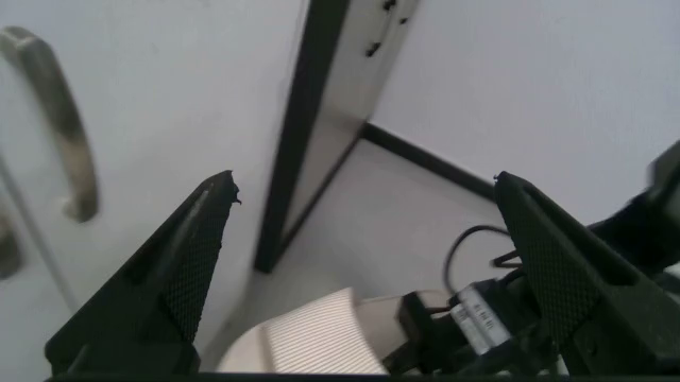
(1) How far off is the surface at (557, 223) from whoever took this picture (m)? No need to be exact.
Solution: 0.10 m.
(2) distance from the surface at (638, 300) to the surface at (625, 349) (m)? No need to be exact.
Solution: 0.01 m.
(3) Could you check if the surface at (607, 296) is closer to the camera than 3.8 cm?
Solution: No.
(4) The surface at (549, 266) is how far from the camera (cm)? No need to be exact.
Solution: 9 cm.
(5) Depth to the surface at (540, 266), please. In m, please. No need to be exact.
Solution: 0.10 m.
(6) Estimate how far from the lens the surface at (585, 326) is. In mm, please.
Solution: 78 mm.
